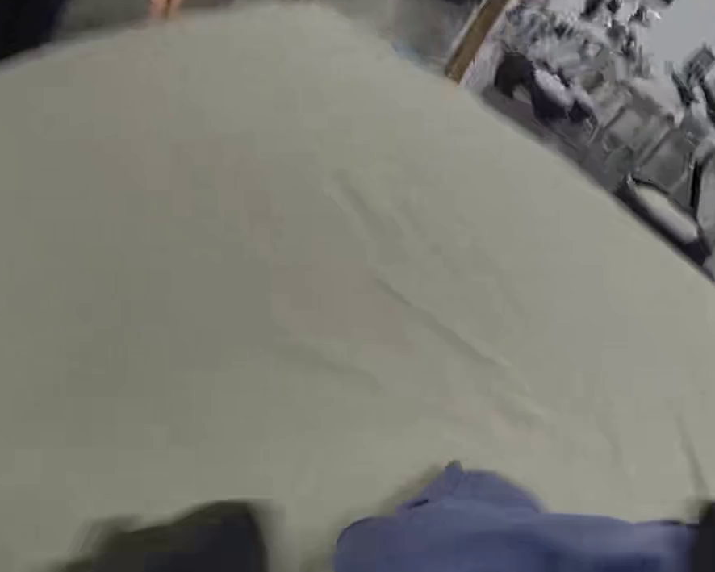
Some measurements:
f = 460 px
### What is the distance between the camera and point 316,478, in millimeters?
225 millimeters.

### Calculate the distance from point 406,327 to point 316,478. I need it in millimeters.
144 millimeters.

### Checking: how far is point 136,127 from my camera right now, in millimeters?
358 millimeters.

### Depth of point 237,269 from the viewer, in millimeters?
305 millimeters.

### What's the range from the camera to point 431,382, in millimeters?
308 millimeters.

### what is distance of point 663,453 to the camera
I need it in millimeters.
359 millimeters.

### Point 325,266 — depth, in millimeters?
346 millimeters.

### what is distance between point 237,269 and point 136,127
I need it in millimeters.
174 millimeters.

